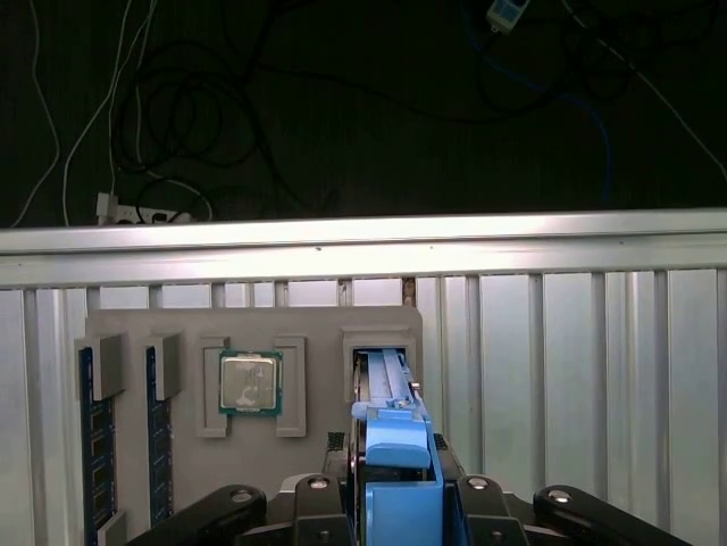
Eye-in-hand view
Input: How wide do my fingers need to spread to hold the processor chip? Answer in a sentence.
Output: The processor chip has a width of 3.5 cm.
Input: What depth does the camera see the processor chip at? Answer in a sentence.
Output: Looking through the camera, the processor chip is about 26.5 cm away.
